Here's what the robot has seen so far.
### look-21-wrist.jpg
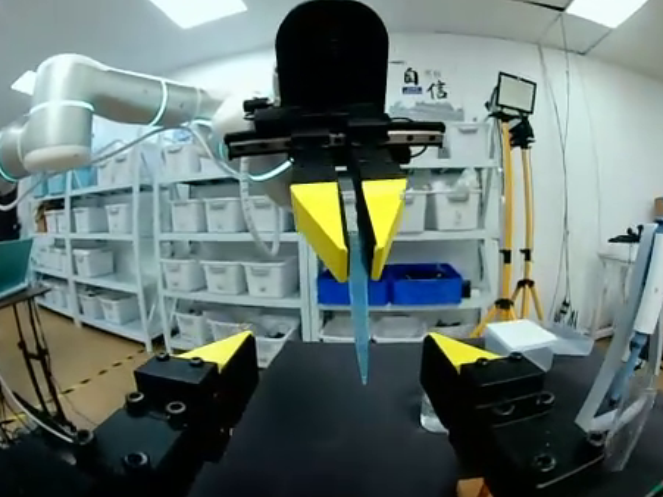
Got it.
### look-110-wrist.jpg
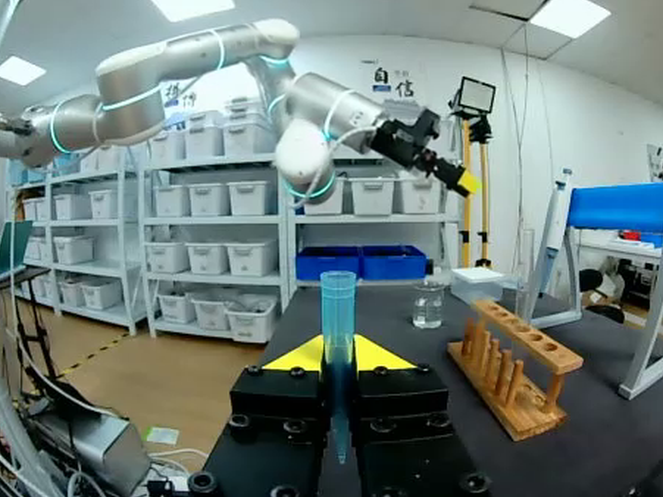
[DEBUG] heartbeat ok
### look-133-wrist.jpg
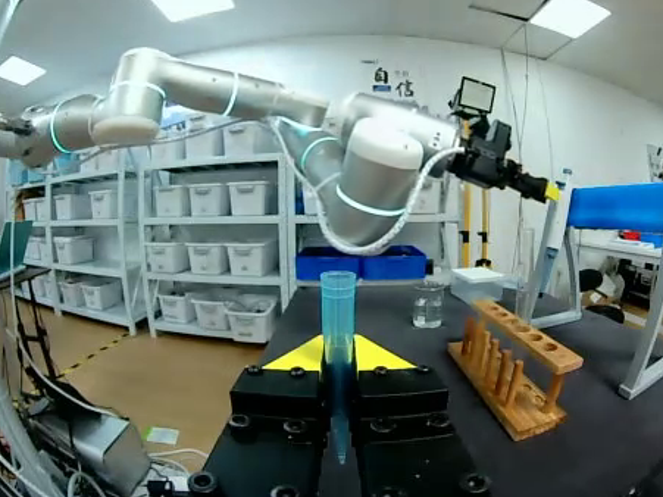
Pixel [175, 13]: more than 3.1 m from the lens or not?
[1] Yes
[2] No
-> [2]
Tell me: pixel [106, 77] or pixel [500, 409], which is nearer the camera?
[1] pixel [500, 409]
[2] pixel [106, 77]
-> [1]
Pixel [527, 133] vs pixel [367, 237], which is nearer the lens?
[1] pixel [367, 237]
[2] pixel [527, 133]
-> [1]
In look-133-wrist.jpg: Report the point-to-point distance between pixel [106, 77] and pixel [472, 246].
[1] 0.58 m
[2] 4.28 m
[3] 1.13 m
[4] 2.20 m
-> [2]
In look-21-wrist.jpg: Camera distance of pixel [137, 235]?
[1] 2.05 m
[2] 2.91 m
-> [1]
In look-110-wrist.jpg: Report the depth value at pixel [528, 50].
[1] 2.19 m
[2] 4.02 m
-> [1]
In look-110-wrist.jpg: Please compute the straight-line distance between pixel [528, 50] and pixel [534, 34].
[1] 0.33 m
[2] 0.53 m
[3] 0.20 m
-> [1]
